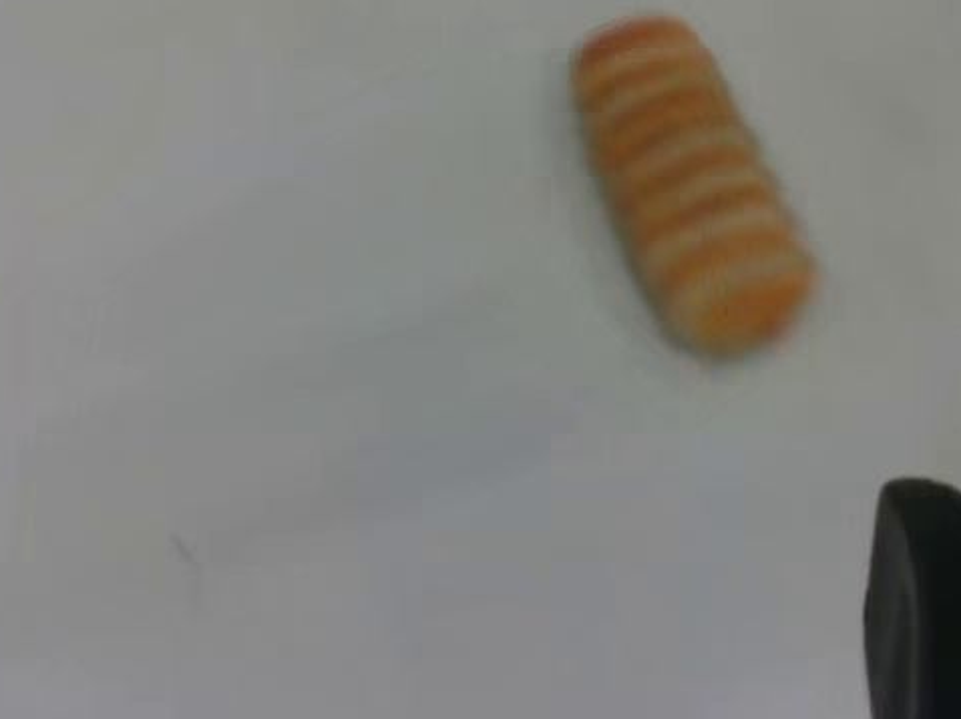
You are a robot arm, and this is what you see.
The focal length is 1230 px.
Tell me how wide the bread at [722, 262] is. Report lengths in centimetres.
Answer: 6.0
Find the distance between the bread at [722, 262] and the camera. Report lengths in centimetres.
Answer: 44.4
